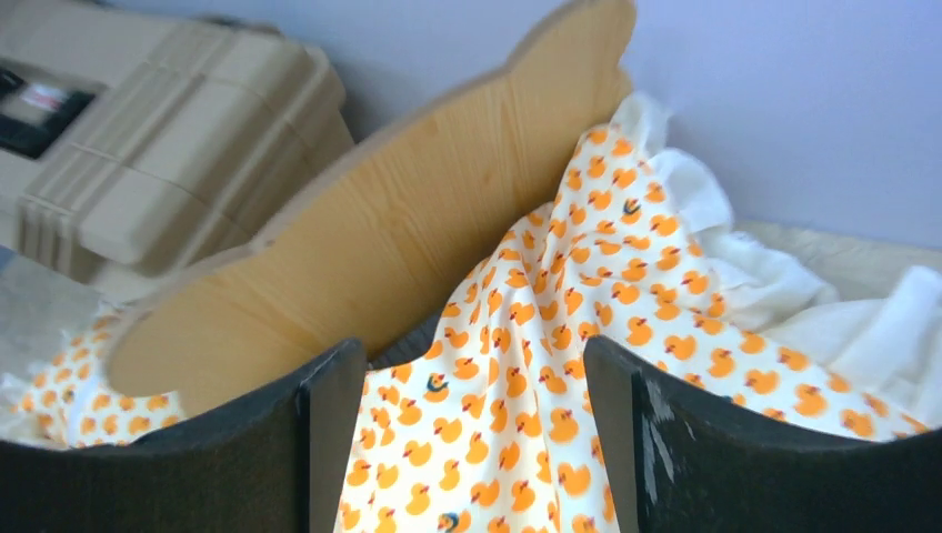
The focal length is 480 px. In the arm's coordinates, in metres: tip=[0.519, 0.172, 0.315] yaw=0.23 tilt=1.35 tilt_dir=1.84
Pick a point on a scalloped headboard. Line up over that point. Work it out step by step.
Scalloped headboard: pixel (354, 263)
Where the gripper would land: (517, 445)
Error right in the image ≈ -0.088 m
Error up in the image ≈ 0.095 m
Image right, in the arm's axes = (cos(yaw), sin(yaw)) = (cos(0.23), sin(0.23)) = (0.974, 0.228)
Image up, in the arm's axes = (-sin(yaw), cos(yaw)) = (-0.228, 0.974)
Move = error right × image right + error up × image up = -0.088 × (0.974, 0.228) + 0.095 × (-0.228, 0.974) = (-0.107, 0.072) m
Goal = tip + move = (0.519, 0.172) + (-0.107, 0.072) = (0.412, 0.244) m
Length of the move = √((-0.107)² + 0.072²) = 0.129 m
Already lined up (within 0.02 m)? 0.129 ≥ 0.02, so no
